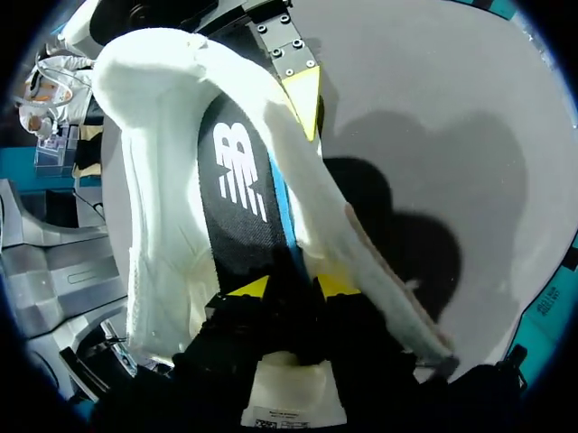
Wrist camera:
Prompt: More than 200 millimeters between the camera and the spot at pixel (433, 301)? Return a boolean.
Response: false

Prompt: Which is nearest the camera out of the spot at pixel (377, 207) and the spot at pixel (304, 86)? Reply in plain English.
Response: The spot at pixel (304, 86) sits closer.

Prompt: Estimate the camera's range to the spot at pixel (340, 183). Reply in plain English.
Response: 123 millimeters from the camera.

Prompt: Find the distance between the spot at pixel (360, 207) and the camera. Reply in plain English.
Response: Depth: 120 millimeters.

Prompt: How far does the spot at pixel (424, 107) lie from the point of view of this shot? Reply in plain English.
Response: Estimated at 100 millimeters.

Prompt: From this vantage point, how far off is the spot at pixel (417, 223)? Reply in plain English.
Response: Approximately 109 millimeters.

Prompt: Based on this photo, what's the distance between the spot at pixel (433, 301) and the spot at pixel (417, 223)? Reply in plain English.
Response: Around 68 millimeters, point to point.

